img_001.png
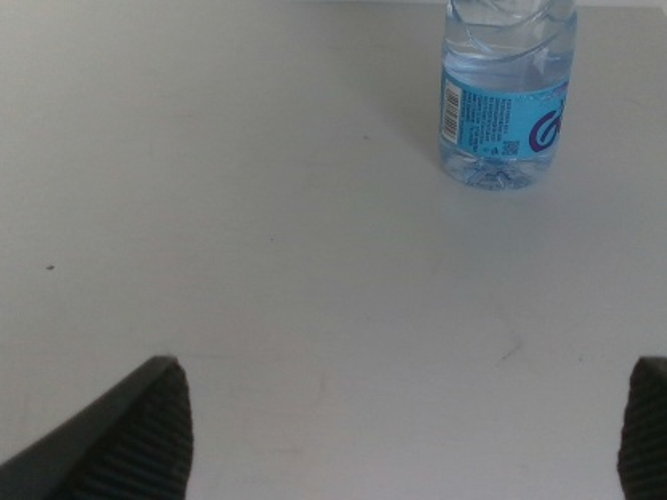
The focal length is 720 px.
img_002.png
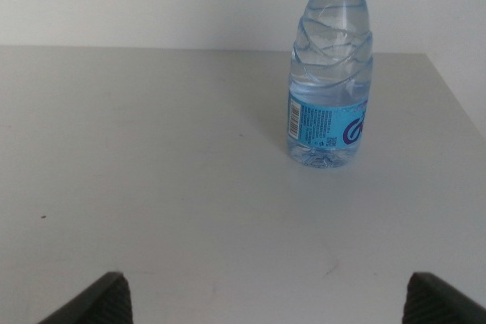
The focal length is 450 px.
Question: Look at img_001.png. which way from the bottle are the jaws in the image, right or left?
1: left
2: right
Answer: 1

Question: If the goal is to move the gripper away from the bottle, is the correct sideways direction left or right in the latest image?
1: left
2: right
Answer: 1

